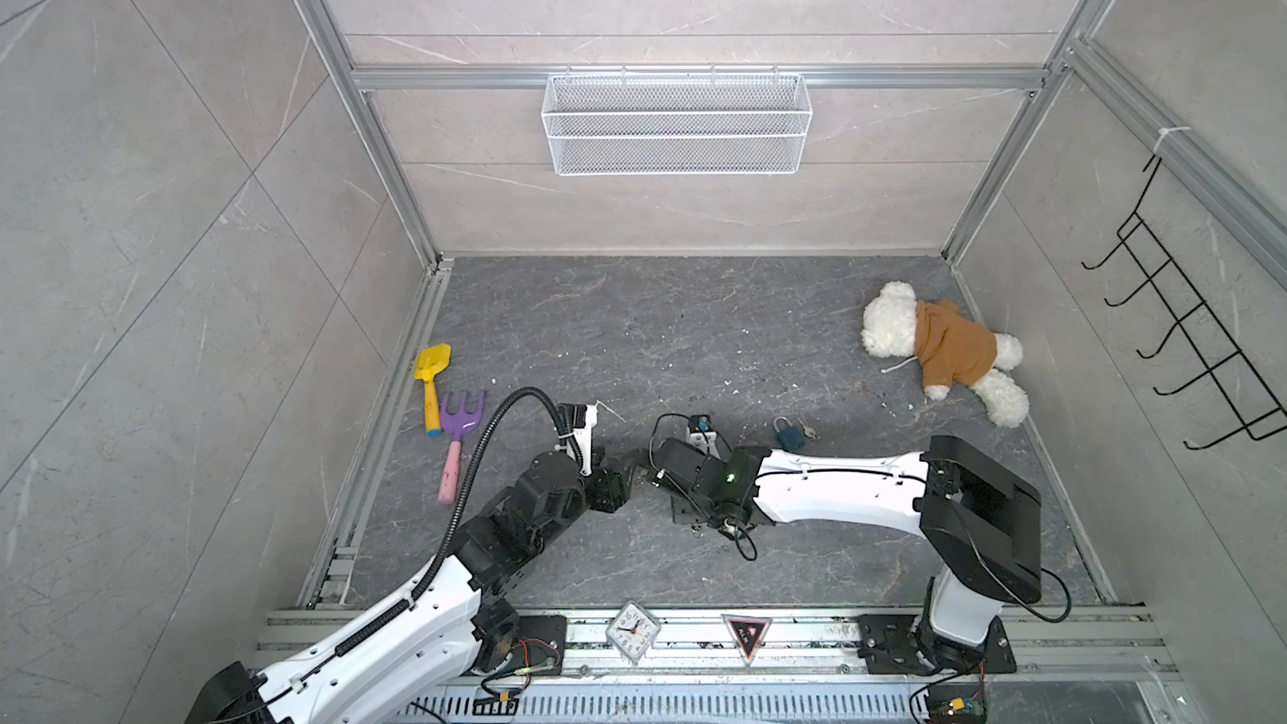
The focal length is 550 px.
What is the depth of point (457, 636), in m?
0.61
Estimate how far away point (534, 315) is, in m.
1.13
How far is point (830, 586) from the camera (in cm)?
80.3
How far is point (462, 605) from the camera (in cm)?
54.2
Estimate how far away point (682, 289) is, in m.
1.17
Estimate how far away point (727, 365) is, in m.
1.05
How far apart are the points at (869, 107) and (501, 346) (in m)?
0.83
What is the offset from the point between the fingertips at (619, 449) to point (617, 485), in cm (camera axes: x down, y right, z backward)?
2.4, 0.5, 8.9
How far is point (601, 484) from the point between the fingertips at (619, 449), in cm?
10.6
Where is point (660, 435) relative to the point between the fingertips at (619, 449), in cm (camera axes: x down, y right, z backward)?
1.5, 5.8, -14.4
